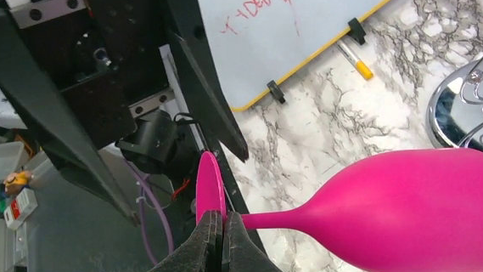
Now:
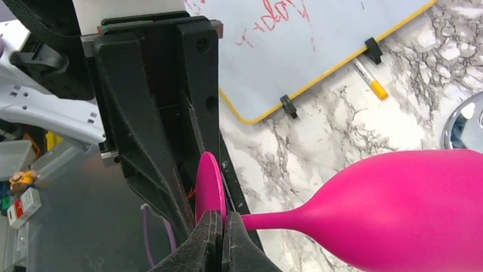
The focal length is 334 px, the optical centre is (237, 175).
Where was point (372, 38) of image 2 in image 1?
[355, 19]
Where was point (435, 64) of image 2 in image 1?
[418, 41]
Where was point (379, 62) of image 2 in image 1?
[363, 42]
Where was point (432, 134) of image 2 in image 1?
[417, 111]
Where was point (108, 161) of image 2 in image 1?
moved
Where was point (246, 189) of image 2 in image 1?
[238, 176]
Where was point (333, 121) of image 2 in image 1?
[320, 103]
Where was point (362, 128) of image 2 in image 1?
[349, 109]
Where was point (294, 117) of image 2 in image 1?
[282, 102]
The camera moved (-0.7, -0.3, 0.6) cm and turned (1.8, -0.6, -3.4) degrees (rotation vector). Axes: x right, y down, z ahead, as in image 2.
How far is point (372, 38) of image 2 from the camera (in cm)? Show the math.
Match in image 1: (355, 19)
Lens distortion: small
Without the rotation = (355, 19) rotated by (-1.8, 0.6, 3.4) degrees = (366, 38)
Disparity in x = 366 − 372 = -6 px, too small to triangulate
Estimated depth ≈ 49.0 cm
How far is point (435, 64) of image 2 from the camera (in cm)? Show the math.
Match in image 1: (418, 41)
Lens distortion: small
Without the rotation = (418, 41) rotated by (-1.8, 0.6, 3.4) degrees = (428, 63)
Disparity in x = 428 − 435 = -7 px, too small to triangulate
Estimated depth ≈ 46.6 cm
